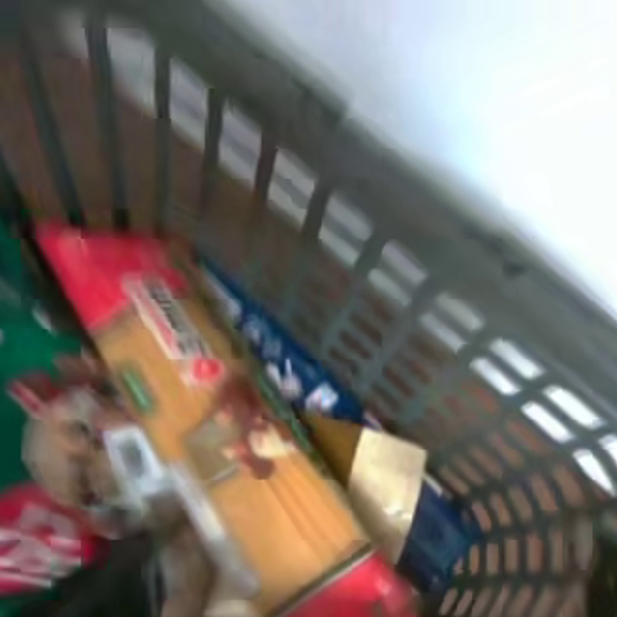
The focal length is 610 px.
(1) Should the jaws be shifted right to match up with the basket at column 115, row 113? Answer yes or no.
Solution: No
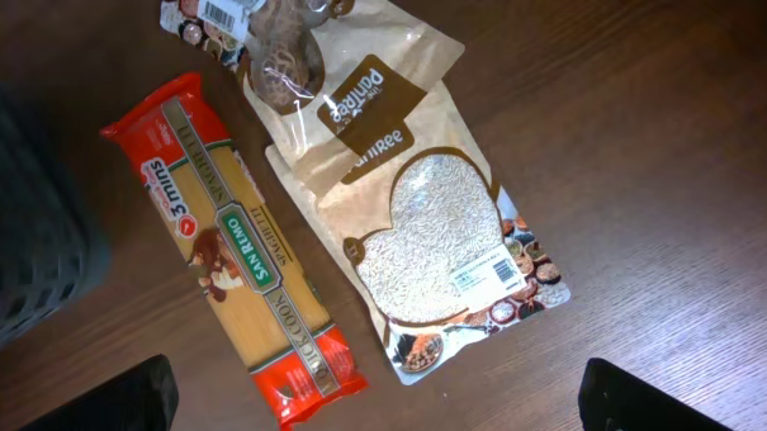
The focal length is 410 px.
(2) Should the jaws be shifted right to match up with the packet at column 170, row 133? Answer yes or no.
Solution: No
